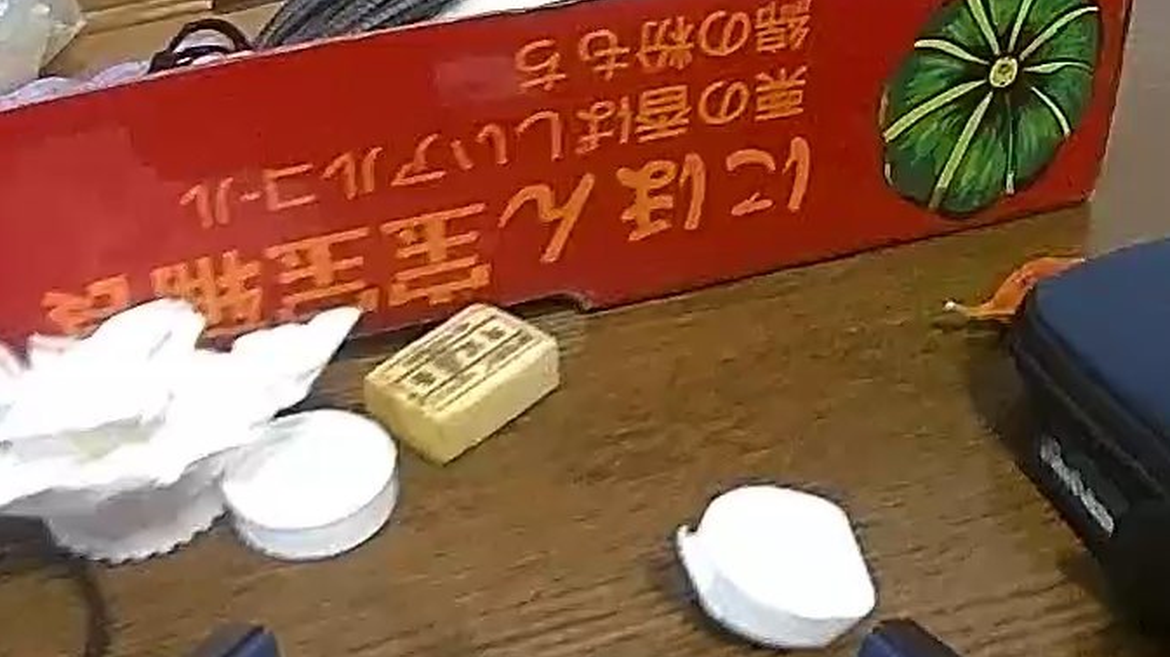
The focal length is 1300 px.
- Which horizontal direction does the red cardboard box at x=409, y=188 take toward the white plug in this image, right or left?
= right
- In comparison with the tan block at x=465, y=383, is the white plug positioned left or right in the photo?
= right
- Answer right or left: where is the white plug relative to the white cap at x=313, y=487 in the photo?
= right
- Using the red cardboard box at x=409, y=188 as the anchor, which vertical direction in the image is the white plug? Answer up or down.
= down
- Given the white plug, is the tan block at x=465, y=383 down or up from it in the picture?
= up
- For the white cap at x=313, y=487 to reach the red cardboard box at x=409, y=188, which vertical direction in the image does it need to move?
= up
